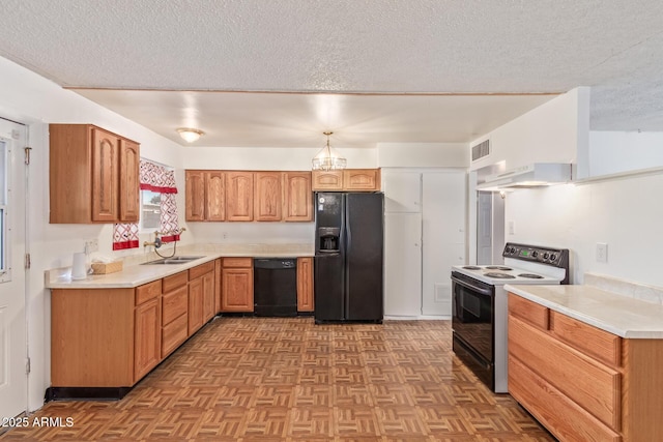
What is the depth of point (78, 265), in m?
2.73
